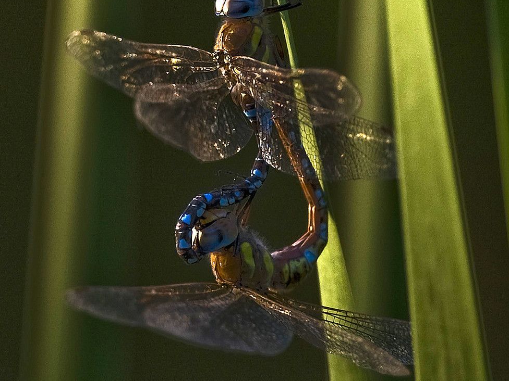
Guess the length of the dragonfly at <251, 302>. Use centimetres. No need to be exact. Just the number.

8

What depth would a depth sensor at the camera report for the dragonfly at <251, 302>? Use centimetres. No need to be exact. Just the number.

19

